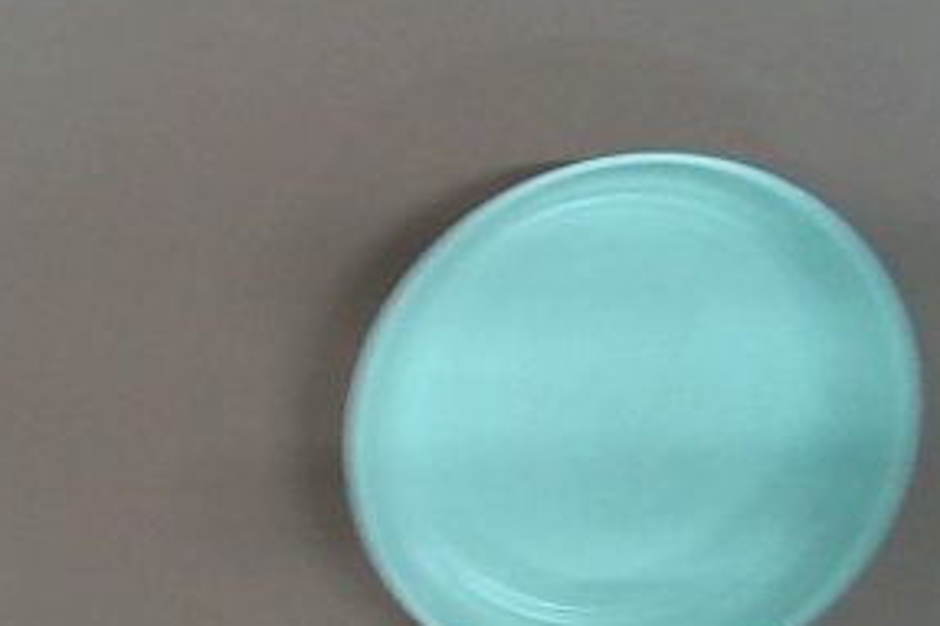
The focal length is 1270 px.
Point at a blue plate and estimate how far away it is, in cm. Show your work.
Position in the image: (637, 398)
Opposite edges: (348, 422), (918, 422)
Size in the image = 918 - 348 = 570 px
Real size ≈ 19.9 cm
Depth = focal length · real size / size in the image = 1270 · 19.9 / 570 = 44.3 cm
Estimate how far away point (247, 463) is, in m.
0.466
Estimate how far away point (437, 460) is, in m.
0.458
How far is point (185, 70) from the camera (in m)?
0.428
